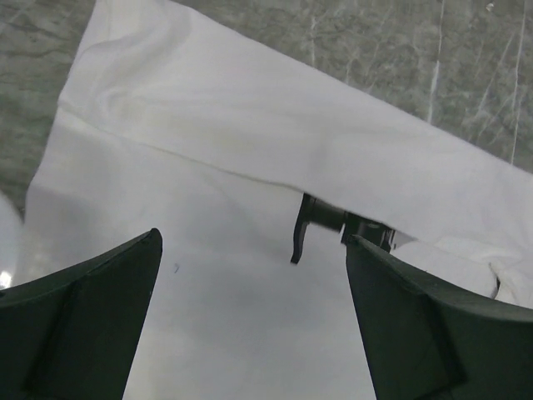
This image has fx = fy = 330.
Compute the distance along the gripper's forward axis from the finger tips to the white cloth located at (195, 133). In inches, please. A rough figure will do. Format: JSON
=> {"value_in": 5}
Would the gripper have to move left or right to meet the white cloth located at (195, 133)? Format: JSON
=> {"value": "left"}
